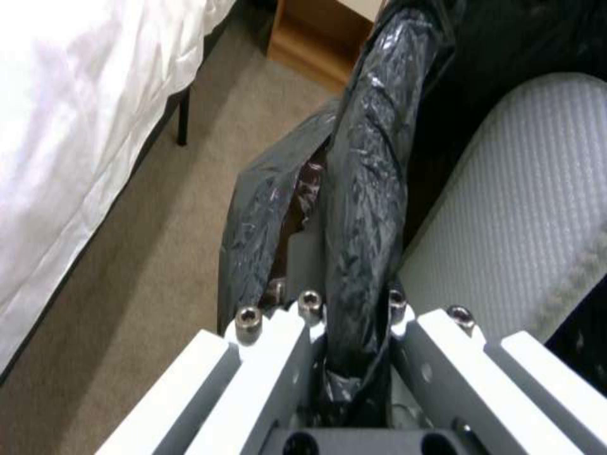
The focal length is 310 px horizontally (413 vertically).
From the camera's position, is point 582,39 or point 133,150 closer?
point 582,39

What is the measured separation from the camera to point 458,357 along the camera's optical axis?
0.070m

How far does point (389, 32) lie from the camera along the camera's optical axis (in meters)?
0.112

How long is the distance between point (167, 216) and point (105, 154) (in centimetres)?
46.2

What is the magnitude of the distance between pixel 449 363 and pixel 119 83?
344 mm

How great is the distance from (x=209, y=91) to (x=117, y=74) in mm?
805

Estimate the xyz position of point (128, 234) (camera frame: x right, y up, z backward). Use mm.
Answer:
(-393, -13, -700)

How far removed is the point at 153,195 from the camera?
77.5 centimetres

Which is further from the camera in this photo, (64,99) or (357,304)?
(64,99)

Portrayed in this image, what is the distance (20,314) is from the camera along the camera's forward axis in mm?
267

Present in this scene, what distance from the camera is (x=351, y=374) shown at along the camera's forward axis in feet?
0.299

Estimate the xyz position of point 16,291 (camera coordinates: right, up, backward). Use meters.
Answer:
(-0.235, -0.041, -0.254)

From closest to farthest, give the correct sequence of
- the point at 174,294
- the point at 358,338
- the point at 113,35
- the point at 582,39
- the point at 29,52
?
the point at 358,338 → the point at 582,39 → the point at 29,52 → the point at 113,35 → the point at 174,294

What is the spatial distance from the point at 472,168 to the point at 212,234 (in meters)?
0.678

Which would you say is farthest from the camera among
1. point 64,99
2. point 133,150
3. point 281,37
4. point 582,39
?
point 281,37

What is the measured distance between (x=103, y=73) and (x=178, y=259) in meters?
0.481

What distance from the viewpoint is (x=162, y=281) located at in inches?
26.68

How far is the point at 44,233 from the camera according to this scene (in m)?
0.261

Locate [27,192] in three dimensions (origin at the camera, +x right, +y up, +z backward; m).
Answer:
(-0.193, 0.018, -0.217)

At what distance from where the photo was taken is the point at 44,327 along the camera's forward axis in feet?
1.817

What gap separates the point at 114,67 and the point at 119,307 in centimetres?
44.5

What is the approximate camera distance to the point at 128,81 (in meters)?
0.323
